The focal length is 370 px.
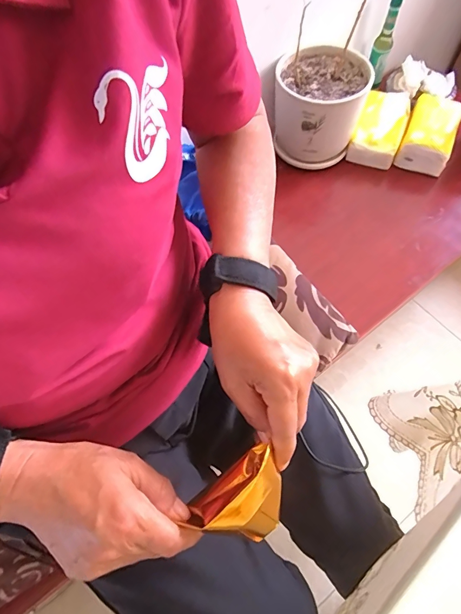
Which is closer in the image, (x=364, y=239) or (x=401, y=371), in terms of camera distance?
(x=364, y=239)

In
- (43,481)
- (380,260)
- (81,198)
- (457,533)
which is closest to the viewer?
(81,198)

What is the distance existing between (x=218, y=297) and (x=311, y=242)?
18.05 inches

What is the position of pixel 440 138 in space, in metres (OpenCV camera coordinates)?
(0.391, -0.315, 0.691)

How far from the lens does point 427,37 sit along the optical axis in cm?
112.0

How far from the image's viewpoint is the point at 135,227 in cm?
19.7

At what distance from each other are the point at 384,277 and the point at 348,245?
87 millimetres

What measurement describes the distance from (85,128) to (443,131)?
2.480 feet

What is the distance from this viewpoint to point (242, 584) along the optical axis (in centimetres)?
31.3

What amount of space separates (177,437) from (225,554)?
0.121 meters

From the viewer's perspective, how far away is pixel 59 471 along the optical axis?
0.246 m

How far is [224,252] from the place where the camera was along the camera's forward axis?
0.958 feet

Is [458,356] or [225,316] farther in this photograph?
[458,356]

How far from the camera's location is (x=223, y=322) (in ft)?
0.900

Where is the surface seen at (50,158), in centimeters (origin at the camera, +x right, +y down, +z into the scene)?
(-7.8, -6.4, 16.0)

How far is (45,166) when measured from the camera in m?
0.160

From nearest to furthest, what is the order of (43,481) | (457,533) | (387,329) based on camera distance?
(43,481) < (457,533) < (387,329)

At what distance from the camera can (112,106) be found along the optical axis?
0.163 metres

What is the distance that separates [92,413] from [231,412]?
6.35 inches

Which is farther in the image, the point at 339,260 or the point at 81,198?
the point at 339,260

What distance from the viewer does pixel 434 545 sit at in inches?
11.77

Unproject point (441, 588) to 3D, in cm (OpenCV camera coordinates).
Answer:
(16.1, 21.5, 28.2)

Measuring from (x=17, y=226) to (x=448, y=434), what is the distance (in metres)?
0.535
